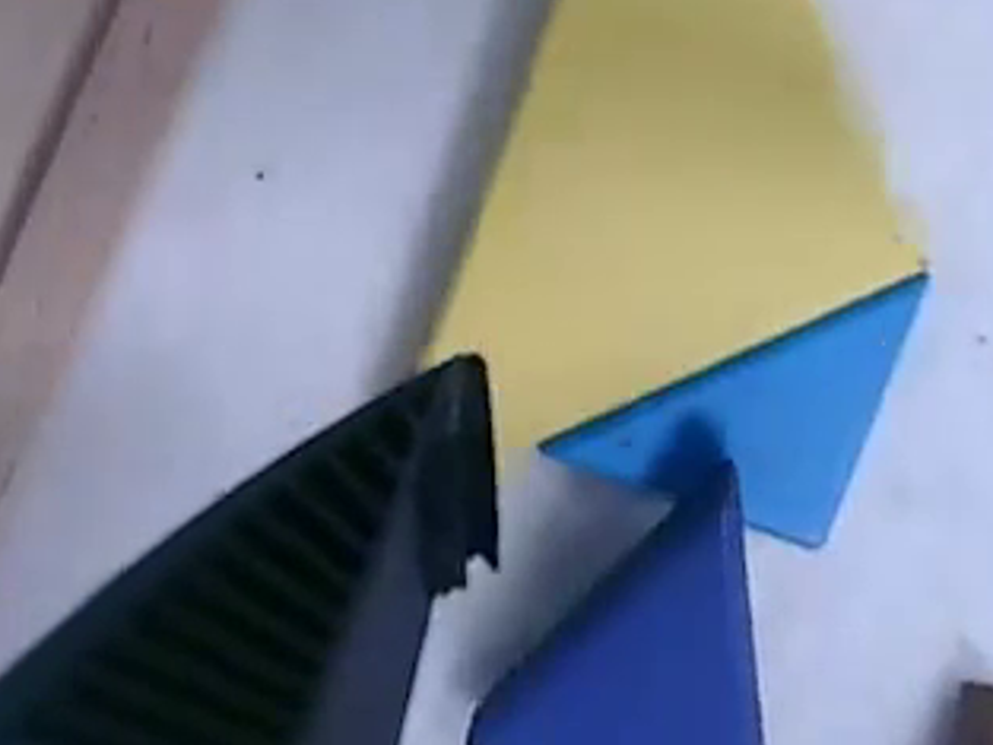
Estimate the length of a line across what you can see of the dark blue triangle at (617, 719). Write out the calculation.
Physical size ~ 3.4 cm
Endpoints: (469, 734), (760, 706)
Size in the image = sqrt((760 - 469)**2 + (734 - 706)**2) = 292 px
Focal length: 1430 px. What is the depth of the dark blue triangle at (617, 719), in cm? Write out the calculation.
Distance = focal length * physical size / size in the image = 1430 * 3.4 / 292 = 16.7 cm
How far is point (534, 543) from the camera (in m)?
0.174
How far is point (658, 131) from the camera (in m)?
0.159
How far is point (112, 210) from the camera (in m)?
0.166
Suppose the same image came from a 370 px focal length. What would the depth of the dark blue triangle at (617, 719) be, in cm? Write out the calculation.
Distance = focal length * physical size / size in the image = 370 * 3.4 / 292 = 4.3 cm
